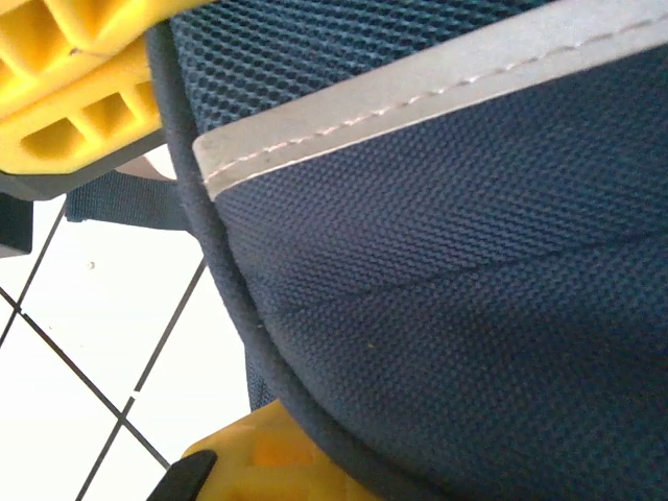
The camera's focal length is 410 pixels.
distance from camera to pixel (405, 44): 5.3 cm
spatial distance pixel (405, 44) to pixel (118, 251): 20.0 cm
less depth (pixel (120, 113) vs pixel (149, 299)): pixel (120, 113)
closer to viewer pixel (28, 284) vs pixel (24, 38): pixel (24, 38)
